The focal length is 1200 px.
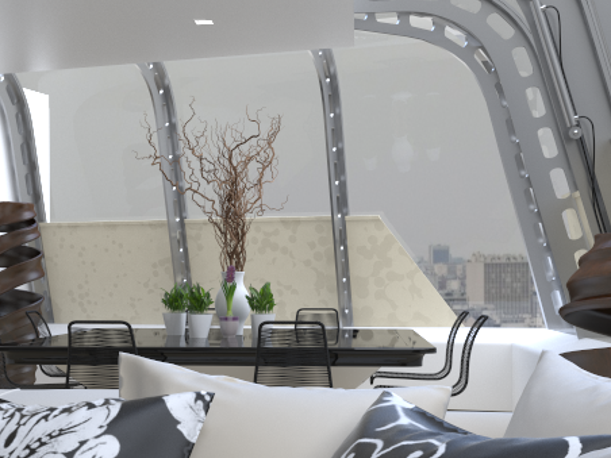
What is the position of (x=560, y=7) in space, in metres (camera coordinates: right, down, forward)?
(1.42, -1.24, 6.98)

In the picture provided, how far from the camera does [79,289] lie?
11.7 metres

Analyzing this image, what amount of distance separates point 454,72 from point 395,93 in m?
0.54

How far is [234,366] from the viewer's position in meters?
6.83

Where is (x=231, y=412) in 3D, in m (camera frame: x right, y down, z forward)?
(-0.12, 0.31, 2.00)

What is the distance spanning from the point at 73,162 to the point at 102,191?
0.39m

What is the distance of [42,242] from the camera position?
11.6m

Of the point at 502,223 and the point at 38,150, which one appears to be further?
the point at 38,150

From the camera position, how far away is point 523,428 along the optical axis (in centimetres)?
191

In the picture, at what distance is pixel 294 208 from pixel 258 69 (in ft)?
4.23

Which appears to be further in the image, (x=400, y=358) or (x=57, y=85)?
(x=57, y=85)

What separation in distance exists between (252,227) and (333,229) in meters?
0.86

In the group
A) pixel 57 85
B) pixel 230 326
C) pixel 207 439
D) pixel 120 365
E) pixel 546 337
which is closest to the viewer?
pixel 207 439

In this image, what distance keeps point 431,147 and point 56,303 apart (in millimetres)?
4050

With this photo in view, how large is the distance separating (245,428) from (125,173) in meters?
9.50

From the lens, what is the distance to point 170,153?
36.2ft

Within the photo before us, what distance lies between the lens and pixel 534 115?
373 inches

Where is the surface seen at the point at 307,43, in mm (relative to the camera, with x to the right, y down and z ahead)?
(7, -1374, 9068)

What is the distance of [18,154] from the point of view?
11300 millimetres

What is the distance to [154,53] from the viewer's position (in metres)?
9.32

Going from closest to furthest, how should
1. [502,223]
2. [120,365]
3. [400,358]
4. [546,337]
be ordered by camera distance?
[120,365] < [400,358] < [546,337] < [502,223]

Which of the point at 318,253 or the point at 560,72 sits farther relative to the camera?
the point at 318,253

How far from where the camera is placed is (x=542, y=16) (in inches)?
273
